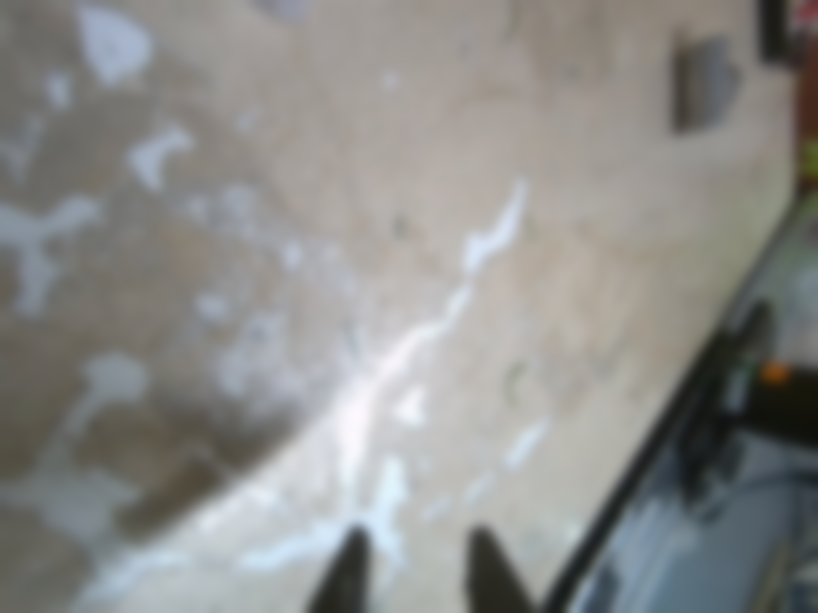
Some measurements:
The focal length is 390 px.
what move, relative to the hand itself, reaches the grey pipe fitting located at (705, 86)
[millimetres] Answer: Right by 173mm, up by 106mm and forward by 210mm.
